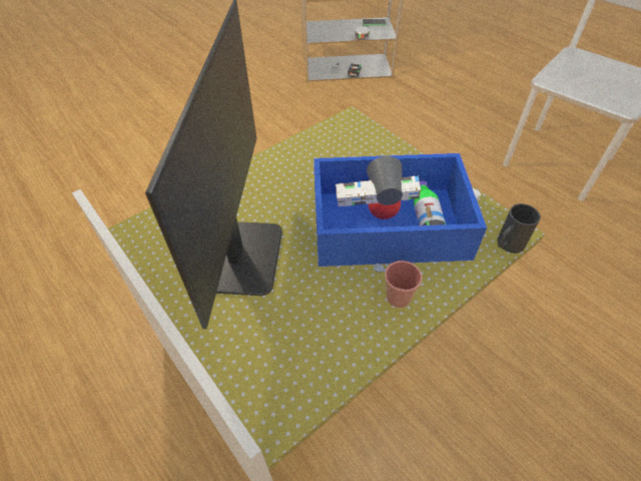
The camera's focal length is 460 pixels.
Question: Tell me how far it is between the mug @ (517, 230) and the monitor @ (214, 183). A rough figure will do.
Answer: 70 cm

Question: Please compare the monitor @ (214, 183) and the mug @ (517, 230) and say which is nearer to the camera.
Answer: the monitor

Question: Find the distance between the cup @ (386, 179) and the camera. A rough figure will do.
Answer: 108 cm

